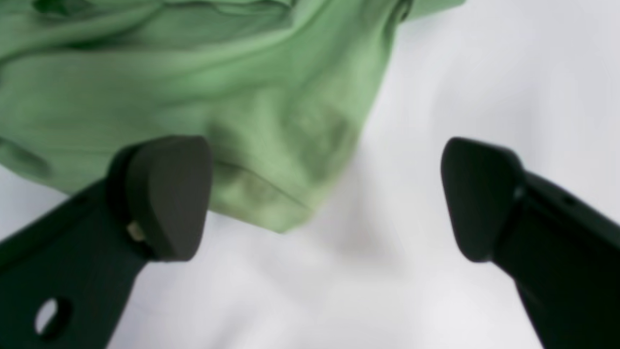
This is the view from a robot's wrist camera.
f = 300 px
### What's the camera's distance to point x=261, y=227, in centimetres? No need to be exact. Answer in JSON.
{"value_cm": 19}

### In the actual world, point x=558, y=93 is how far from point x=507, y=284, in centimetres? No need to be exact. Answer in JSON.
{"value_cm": 13}

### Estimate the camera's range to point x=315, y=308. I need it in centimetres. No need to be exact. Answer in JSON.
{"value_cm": 18}

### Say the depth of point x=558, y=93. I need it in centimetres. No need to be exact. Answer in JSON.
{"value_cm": 18}

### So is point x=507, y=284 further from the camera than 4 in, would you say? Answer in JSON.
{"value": true}

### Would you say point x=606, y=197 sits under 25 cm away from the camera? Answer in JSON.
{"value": true}

